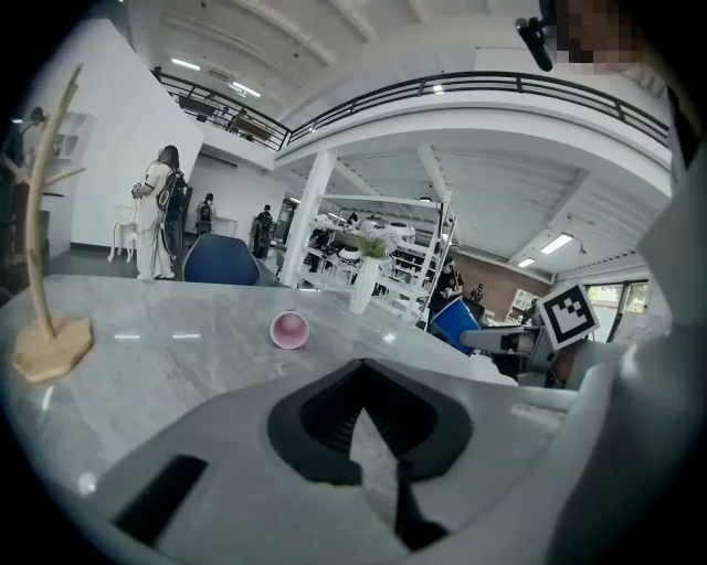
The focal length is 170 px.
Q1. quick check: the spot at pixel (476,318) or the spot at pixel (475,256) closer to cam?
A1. spot at pixel (476,318)

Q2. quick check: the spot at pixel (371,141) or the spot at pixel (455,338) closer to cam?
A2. spot at pixel (455,338)

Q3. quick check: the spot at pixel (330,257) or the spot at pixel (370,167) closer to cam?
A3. spot at pixel (330,257)

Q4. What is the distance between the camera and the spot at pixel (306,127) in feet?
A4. 11.0

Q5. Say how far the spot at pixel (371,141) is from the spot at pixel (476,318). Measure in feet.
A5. 7.7

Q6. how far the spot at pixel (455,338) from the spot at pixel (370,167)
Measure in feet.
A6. 11.8

